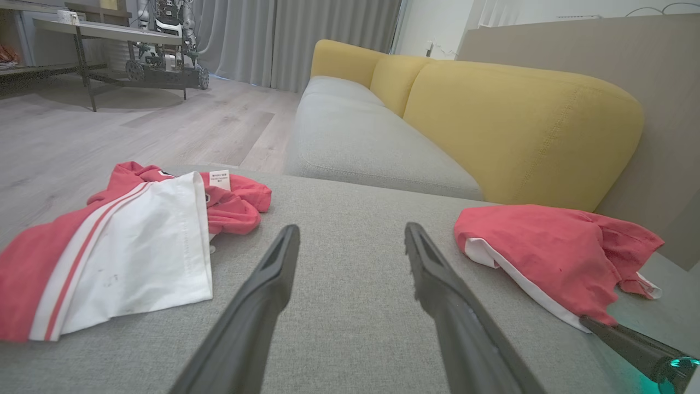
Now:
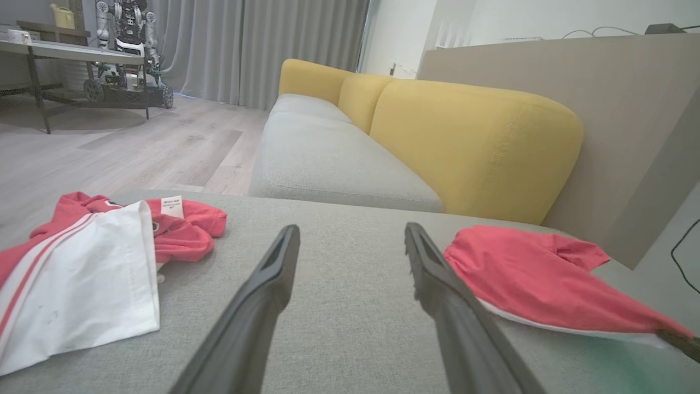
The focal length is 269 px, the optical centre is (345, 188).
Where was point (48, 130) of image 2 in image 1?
[94, 108]
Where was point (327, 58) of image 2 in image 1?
[361, 39]
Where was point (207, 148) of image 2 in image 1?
[241, 129]
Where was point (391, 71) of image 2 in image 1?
[428, 52]
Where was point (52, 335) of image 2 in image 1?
[112, 298]
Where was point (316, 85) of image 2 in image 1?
[348, 67]
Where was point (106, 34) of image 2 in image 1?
[146, 15]
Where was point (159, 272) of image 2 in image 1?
[211, 243]
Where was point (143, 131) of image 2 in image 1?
[181, 111]
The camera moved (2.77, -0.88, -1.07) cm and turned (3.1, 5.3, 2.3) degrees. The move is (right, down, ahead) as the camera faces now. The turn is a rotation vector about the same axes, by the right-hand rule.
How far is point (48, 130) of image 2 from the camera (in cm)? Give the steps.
Same point in image 1: (94, 108)
Lens distortion: too large to triangulate
Estimated depth ≈ 141.3 cm
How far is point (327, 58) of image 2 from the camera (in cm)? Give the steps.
Same point in image 1: (361, 39)
Lens distortion: small
Without the rotation = (361, 39) rotated by (-3.1, -5.3, -2.3) degrees = (330, 58)
Parallax in x = 330 − 327 = 3 px, too small to triangulate
Estimated depth ≈ 332.0 cm
